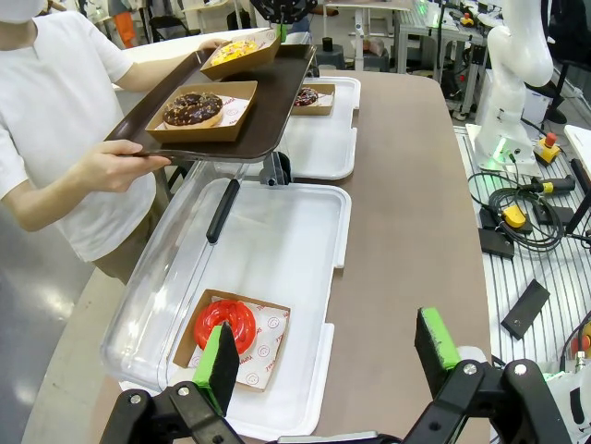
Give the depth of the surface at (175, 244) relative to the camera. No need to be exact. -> 59 cm
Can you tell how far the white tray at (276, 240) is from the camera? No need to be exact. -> 59 cm
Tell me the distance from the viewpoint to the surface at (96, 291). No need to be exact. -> 159 cm
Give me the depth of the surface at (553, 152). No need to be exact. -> 83 cm
